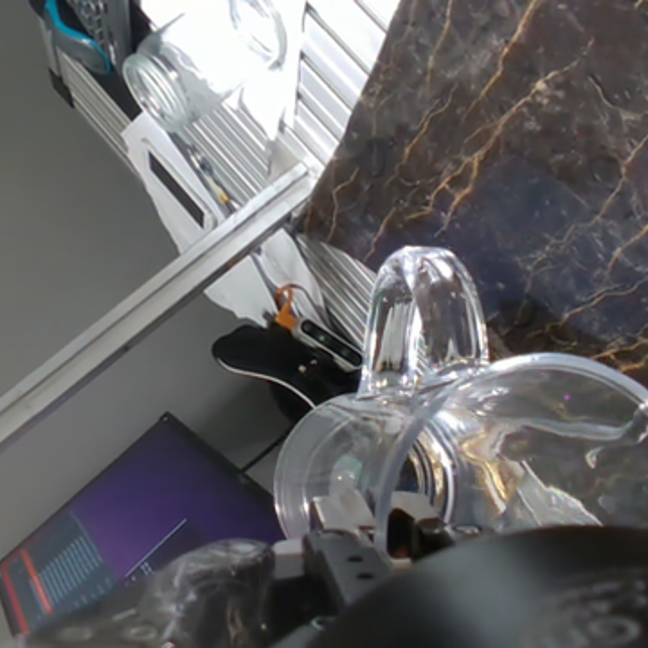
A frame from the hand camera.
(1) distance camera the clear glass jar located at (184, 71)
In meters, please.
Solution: Around 0.570m
